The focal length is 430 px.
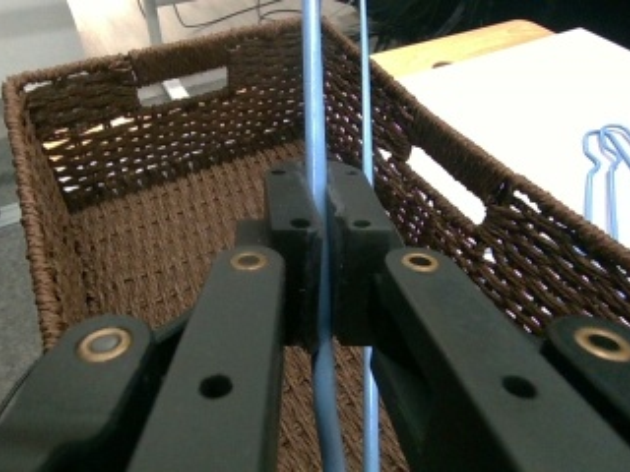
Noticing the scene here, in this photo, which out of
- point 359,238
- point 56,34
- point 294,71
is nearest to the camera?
point 359,238

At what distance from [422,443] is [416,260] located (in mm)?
32

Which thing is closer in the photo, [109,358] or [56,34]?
[109,358]

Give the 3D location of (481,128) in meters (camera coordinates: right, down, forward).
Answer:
(0.185, -0.120, 0.494)

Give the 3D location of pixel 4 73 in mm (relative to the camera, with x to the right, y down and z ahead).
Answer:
(-1023, -537, 1323)

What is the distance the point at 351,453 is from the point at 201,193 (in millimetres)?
245

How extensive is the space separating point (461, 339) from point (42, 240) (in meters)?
0.202

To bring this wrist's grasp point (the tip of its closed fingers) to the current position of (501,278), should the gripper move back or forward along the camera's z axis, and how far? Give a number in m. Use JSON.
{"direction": "forward", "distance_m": 0.181}

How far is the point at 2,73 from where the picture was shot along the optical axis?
1.319m

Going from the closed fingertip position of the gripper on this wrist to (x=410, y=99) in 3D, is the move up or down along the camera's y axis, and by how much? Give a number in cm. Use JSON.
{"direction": "up", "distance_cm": 9.4}

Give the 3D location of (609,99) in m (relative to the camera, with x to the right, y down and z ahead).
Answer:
(0.366, -0.171, 0.561)

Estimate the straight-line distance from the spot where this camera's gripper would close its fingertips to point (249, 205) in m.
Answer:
0.274

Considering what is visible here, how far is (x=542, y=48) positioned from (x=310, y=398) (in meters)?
0.626

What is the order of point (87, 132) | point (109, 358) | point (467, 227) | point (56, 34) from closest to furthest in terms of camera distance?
point (109, 358), point (467, 227), point (87, 132), point (56, 34)

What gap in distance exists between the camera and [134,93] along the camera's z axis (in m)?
0.334

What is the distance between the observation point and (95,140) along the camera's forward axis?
33.9 centimetres

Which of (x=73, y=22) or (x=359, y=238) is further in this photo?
(x=73, y=22)

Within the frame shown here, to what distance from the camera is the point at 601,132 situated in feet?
1.650

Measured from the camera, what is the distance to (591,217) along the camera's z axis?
1.346 ft

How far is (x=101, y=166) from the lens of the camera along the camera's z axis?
1.168ft

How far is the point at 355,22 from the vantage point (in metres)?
2.178

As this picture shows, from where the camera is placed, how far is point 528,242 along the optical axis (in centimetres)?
26.7

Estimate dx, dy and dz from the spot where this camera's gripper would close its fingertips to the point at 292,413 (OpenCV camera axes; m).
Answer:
(-0.010, 0.115, 0.155)

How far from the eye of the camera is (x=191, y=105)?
1.219 ft

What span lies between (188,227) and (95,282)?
0.278 feet

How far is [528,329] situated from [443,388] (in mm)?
256
